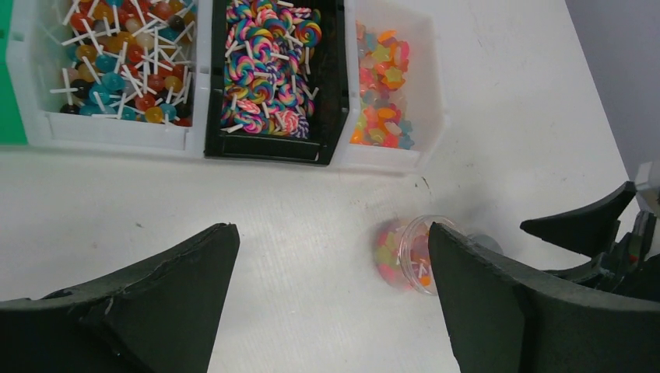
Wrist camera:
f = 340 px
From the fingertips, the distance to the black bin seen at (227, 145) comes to 7.4 inches.
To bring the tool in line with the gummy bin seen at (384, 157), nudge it right.
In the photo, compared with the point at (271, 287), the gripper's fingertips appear higher.
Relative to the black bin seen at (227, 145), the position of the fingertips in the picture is lower.
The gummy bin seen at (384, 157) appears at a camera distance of 14.4 inches.
